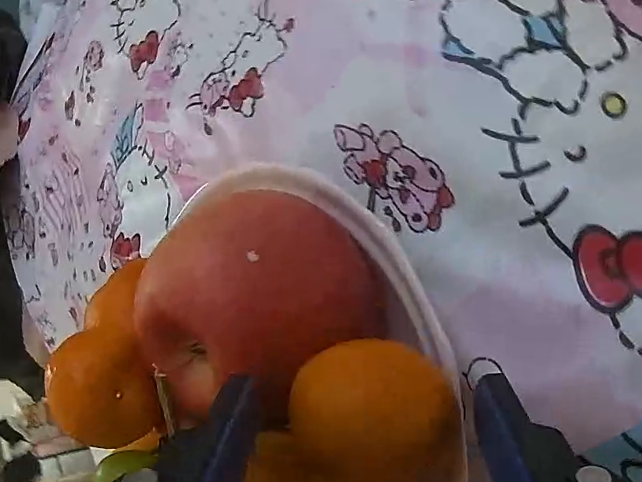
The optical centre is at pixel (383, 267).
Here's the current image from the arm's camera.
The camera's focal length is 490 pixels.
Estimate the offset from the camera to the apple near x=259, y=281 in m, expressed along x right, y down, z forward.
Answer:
(-0.029, 0.005, 0.132)
